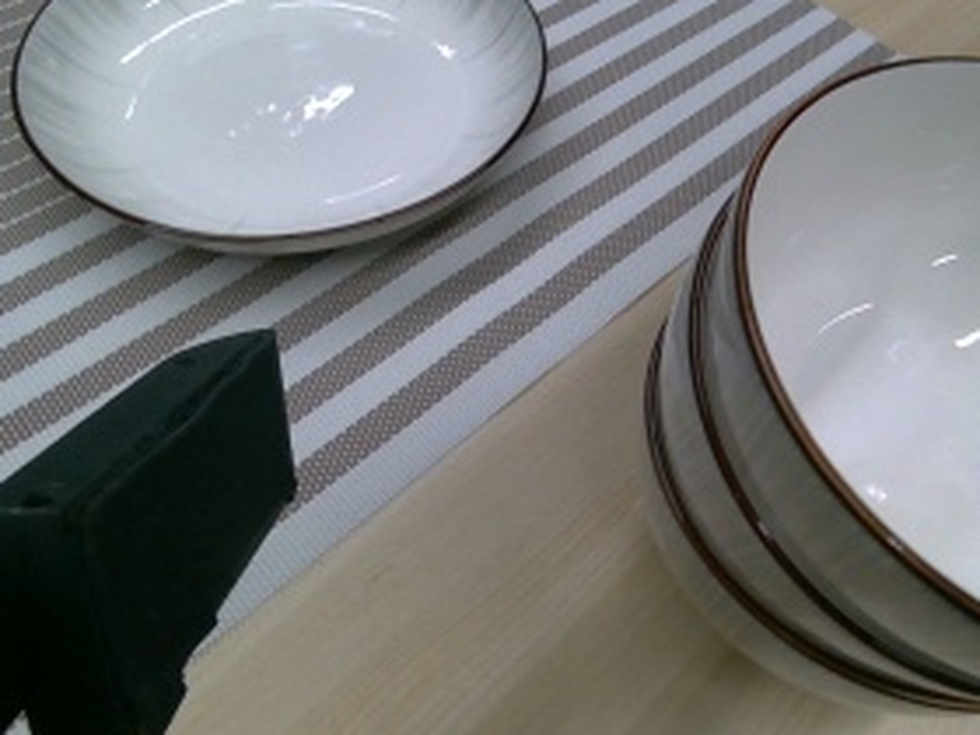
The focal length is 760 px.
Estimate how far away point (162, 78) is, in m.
0.288
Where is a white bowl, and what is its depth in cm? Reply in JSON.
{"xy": [278, 71], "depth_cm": 29.8}
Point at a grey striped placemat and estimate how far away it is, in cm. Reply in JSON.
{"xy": [12, 302], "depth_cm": 23.9}
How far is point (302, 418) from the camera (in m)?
0.228
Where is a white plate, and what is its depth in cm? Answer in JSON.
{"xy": [971, 208], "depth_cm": 16.5}
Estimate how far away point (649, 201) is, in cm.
29.0
